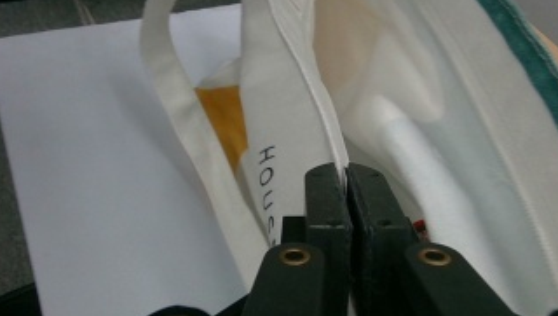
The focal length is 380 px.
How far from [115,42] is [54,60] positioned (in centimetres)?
5.1

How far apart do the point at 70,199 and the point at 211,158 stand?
9.9 cm

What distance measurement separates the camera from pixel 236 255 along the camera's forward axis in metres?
0.244

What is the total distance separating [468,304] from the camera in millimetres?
57

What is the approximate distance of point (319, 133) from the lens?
0.131 m

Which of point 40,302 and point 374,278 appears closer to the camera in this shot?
point 374,278

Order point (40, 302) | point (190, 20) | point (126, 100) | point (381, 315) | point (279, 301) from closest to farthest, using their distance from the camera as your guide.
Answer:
point (279, 301) < point (381, 315) < point (40, 302) < point (126, 100) < point (190, 20)

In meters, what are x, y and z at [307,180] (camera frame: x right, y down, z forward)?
(0.008, 0.006, 0.101)

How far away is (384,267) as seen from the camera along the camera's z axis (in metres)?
0.078

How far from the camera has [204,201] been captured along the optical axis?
27.4 cm

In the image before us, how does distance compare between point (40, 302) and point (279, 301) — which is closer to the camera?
point (279, 301)

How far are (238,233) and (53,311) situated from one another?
114 mm

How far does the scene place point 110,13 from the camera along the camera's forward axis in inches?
52.97

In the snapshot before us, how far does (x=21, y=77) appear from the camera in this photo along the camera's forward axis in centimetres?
31.8

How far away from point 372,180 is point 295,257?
38 millimetres

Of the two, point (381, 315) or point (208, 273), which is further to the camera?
point (208, 273)

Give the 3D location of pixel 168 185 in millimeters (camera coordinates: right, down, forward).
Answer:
(-79, 20, 278)

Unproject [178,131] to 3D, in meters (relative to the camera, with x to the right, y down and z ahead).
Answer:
(-0.068, -0.018, 0.266)

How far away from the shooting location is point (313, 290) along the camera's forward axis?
0.062 meters

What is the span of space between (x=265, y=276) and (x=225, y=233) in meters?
0.189

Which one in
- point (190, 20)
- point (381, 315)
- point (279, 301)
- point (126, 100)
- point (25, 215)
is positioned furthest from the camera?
point (190, 20)

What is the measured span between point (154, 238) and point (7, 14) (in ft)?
4.556

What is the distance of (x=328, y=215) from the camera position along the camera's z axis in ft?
0.272
